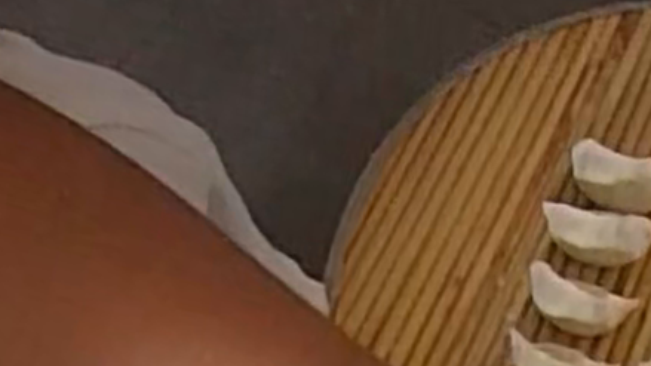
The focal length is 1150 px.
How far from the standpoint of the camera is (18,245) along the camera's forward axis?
27.0 centimetres

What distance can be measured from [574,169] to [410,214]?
0.092 metres

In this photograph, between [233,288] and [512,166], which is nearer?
[233,288]

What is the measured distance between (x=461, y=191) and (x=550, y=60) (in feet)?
0.299

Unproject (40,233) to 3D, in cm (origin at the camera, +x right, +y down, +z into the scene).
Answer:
(-6.6, 1.2, 27.1)

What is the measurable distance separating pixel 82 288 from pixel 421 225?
36.6cm

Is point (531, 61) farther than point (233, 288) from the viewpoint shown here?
Yes

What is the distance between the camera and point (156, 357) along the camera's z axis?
0.877 ft

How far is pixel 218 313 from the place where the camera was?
27.1 centimetres

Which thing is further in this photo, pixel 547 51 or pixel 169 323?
pixel 547 51

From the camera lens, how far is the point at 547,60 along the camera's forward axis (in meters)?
0.638

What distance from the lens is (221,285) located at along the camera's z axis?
27.3 centimetres

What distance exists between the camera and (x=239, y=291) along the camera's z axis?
27.3cm

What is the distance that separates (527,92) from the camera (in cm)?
63.3

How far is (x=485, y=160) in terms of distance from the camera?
0.625 m

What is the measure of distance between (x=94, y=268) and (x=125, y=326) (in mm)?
15

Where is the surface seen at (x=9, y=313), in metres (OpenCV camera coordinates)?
(-0.072, 0.030, 0.268)

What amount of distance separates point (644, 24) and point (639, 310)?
0.163 metres

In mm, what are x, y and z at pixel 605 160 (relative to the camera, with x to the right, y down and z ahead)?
(146, -12, 594)

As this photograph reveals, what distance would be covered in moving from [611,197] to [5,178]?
402 millimetres

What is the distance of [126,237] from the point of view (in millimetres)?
275
